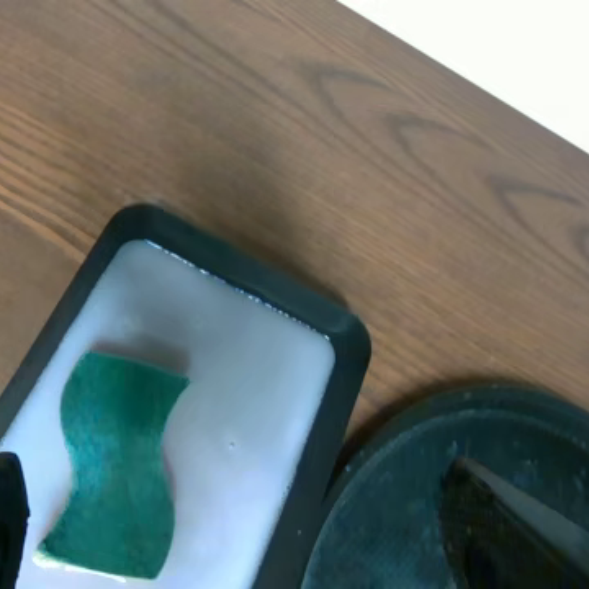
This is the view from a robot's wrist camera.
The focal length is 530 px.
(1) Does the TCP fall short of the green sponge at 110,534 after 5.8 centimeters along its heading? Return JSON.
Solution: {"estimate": true}
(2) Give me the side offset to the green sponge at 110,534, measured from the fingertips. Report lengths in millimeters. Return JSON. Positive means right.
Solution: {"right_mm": -64}
